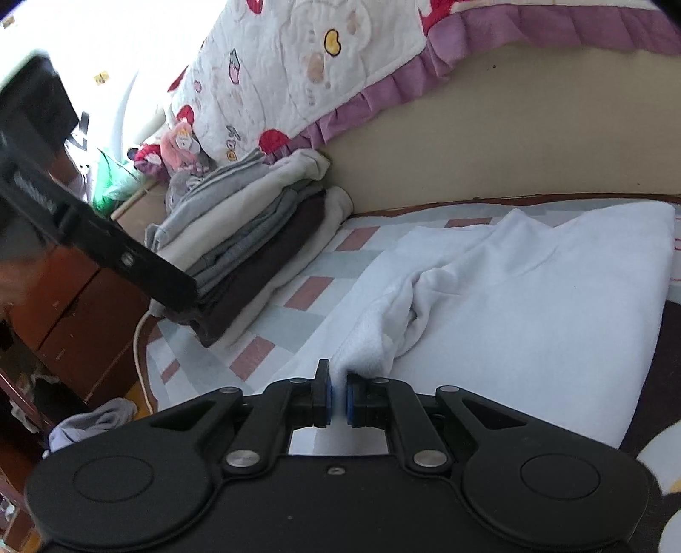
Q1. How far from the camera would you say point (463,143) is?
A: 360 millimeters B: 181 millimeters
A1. A

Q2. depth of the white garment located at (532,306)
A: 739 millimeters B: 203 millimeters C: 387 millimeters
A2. B

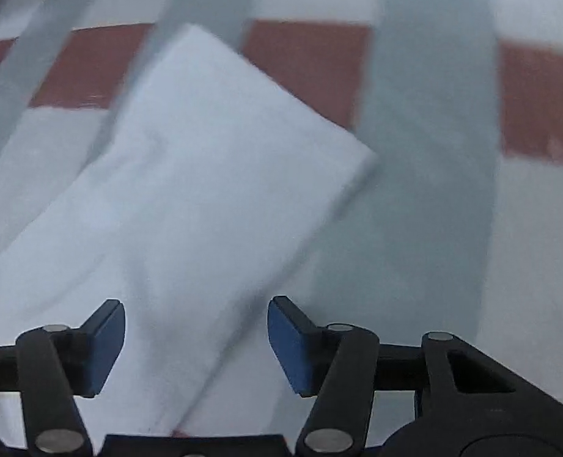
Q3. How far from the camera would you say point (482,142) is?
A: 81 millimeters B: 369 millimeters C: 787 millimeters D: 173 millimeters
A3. D

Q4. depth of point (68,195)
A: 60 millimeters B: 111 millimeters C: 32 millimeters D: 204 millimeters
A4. D

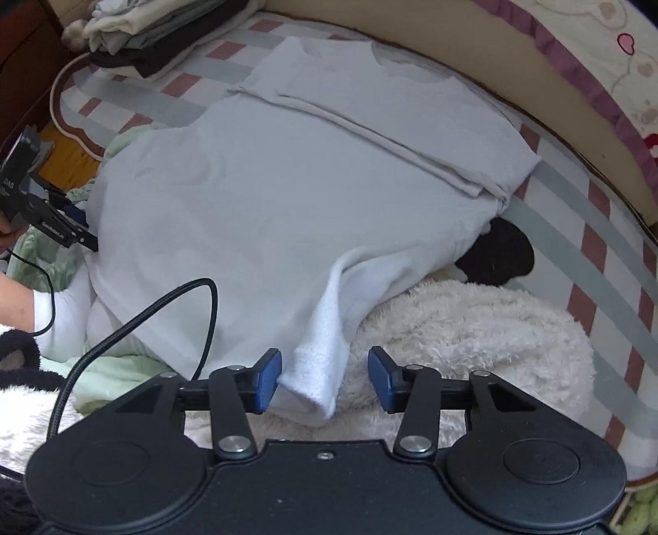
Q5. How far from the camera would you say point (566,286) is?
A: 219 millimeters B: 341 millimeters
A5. B

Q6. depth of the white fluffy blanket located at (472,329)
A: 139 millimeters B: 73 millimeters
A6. A

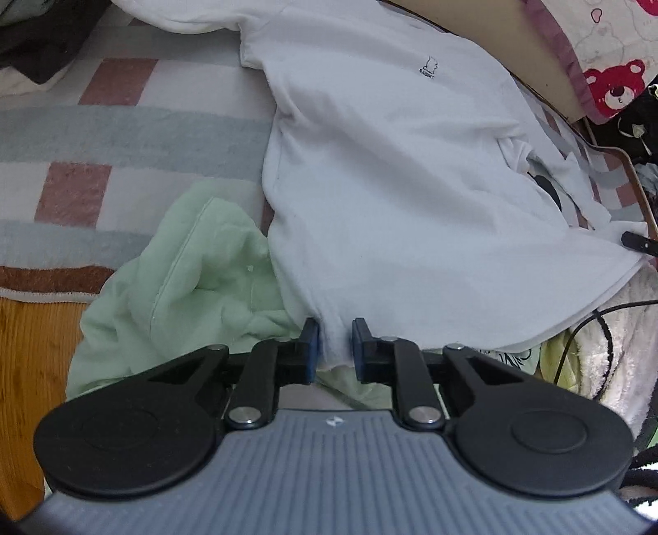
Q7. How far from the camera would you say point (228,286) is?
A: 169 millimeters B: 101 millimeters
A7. A

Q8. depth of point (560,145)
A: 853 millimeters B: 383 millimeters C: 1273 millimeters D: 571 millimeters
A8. D

